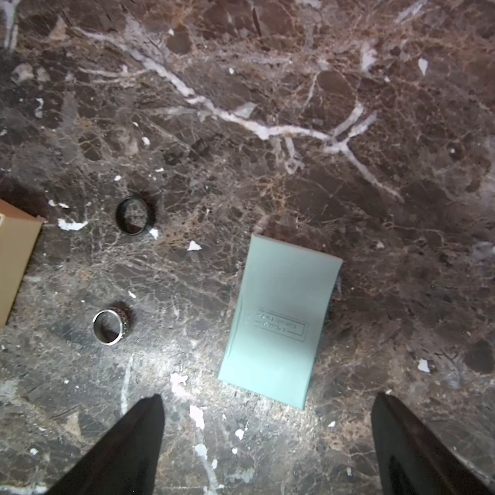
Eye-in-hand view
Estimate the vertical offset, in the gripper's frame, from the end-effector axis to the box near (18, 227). You'd move 1.0 in up.
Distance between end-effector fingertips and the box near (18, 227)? Looks like 7.2 in.
